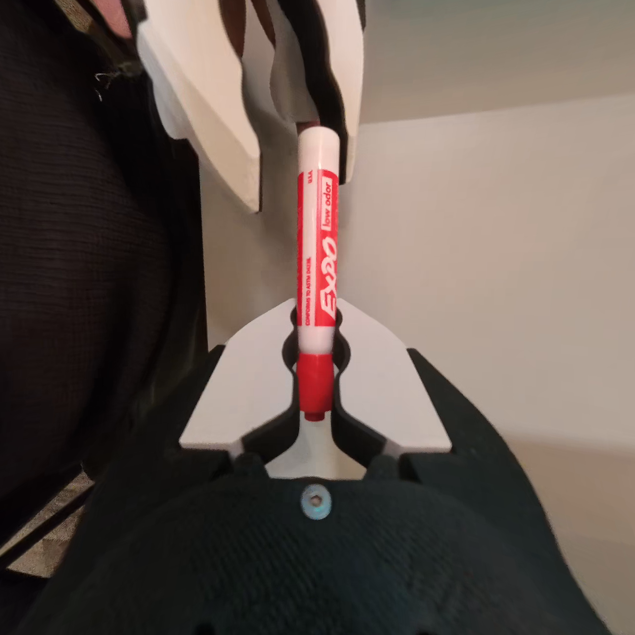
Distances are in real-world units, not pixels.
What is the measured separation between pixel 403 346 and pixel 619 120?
0.701 ft

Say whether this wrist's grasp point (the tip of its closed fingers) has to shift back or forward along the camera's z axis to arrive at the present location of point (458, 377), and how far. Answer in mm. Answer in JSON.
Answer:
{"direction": "forward", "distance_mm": 42}

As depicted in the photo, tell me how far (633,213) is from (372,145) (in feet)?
0.557

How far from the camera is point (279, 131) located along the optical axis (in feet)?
0.606

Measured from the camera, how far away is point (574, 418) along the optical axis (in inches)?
7.17

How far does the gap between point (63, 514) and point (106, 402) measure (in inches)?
32.46

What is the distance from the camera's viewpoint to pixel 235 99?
0.283ft

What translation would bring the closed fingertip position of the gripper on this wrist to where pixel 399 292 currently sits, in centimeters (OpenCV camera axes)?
(5.7, -1.1, 4.1)

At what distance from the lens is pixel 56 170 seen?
172mm

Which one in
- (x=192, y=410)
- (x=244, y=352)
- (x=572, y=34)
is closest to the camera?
(x=192, y=410)

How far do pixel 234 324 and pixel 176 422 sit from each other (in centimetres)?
13.6

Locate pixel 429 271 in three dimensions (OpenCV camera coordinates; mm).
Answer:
(77, -32, 184)

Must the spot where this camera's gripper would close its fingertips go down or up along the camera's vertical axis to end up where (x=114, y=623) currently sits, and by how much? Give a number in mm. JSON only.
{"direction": "down", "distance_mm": 50}

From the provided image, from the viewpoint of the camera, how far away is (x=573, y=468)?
185 millimetres

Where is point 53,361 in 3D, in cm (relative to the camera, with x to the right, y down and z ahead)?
(-17.8, 2.9, 17.9)

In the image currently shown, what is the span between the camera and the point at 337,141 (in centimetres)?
11.0

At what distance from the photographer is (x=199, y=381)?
0.265 feet

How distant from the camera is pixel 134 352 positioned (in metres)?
0.225

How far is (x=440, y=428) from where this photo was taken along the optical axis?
0.069 meters

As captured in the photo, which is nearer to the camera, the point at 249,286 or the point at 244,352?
the point at 244,352

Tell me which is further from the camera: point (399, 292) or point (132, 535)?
point (399, 292)

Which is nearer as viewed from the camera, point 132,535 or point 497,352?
point 132,535

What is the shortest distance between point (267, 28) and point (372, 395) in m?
0.201

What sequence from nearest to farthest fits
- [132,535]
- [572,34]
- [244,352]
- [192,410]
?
[132,535], [192,410], [244,352], [572,34]

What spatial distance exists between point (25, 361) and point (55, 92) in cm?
17.7

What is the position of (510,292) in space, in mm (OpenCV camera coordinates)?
(130, -17, 180)

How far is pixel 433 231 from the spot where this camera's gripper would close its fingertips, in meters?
0.101
